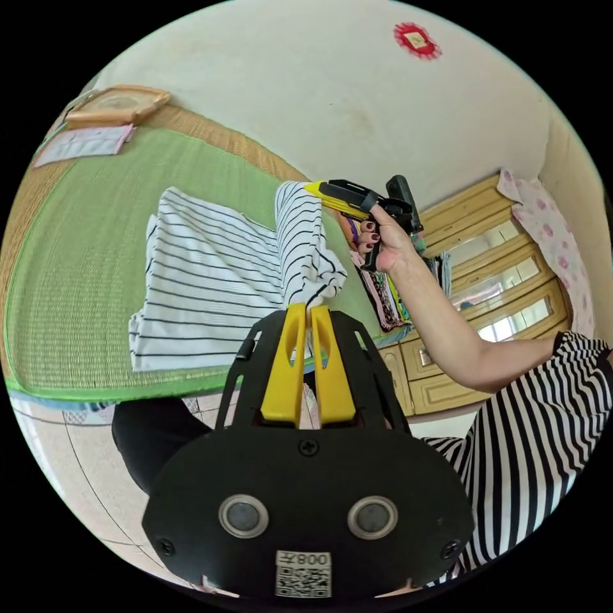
Prompt: How far from the camera would you say the spot at pixel column 374, row 292 is?
A) 3.28 m B) 2.03 m C) 1.25 m D) 0.77 m
Response: C

Prompt: Is the spot at pixel column 246, row 205 or the spot at pixel column 196, row 282 the nearer one?
A) the spot at pixel column 196, row 282 B) the spot at pixel column 246, row 205
Response: A

Prompt: Does the spot at pixel column 417, row 352 appear closer to the camera than the spot at pixel column 378, row 170 in this picture?
A) No B) Yes
Response: A

Prompt: Checking: how far is the spot at pixel column 415, row 391 from my camera right now?
A) 4.04 m B) 2.06 m
Response: B

Prompt: Estimate how far from the lens the spot at pixel column 340, row 393 is.
A) 0.05 m B) 0.11 m C) 0.16 m D) 0.07 m
Response: D

Prompt: For the log: distance between the spot at pixel column 374, row 292 and the spot at pixel column 196, row 282?
A) 1.16 m B) 2.04 m C) 6.35 m D) 3.60 m
Response: A

Prompt: How far is it from the spot at pixel column 417, row 352 over to the spot at pixel column 378, row 170?
A) 3.28 m B) 2.17 m C) 4.97 m
Response: B

